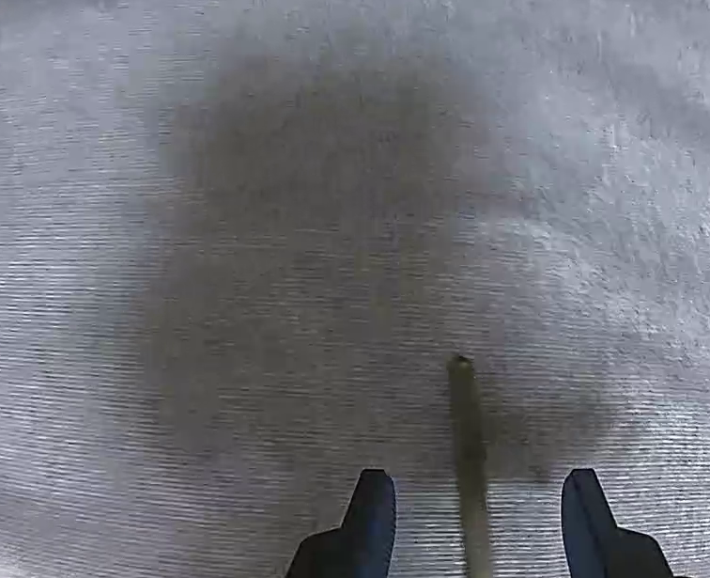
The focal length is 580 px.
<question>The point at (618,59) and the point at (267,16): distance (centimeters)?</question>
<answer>11.2 centimeters</answer>
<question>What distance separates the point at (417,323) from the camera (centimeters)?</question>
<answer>14.3 centimeters</answer>
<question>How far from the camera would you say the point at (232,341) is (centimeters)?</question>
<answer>14.3 centimeters</answer>
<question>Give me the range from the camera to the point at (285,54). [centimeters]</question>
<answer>16.2 centimeters</answer>
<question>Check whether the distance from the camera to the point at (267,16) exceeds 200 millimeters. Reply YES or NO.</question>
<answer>NO</answer>
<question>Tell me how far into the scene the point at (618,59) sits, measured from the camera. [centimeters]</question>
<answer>16.1 centimeters</answer>
